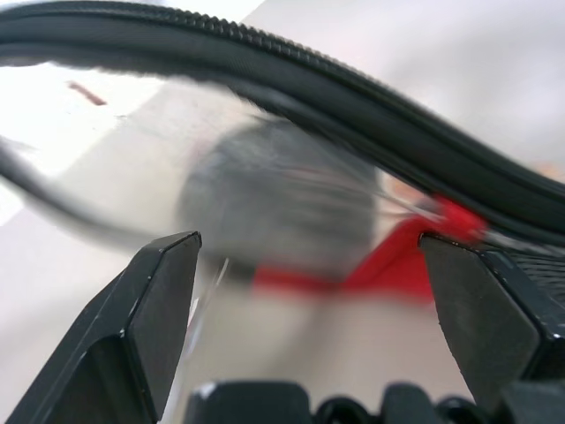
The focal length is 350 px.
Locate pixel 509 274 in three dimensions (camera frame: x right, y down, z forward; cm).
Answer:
(4.6, 1.2, 7.0)

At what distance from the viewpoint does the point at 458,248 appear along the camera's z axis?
8.4cm

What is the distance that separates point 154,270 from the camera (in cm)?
7.2

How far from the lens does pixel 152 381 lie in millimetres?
67

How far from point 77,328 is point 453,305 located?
8.2 cm

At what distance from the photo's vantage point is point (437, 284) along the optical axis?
9.2cm

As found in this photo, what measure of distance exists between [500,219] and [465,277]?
0.078 feet

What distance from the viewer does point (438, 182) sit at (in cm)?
9.1

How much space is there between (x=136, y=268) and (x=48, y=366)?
2.2cm

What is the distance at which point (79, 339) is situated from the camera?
0.059 m

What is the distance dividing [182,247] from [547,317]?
0.078 m

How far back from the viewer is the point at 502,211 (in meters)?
0.092

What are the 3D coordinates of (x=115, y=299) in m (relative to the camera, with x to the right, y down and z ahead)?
(-0.031, 0.016, 0.065)

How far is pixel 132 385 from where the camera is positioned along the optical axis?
6.3 cm

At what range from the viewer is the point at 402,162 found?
9.0 centimetres

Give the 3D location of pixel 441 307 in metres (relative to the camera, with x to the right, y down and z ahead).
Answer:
(0.041, 0.025, 0.090)

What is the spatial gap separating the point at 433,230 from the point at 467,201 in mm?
18
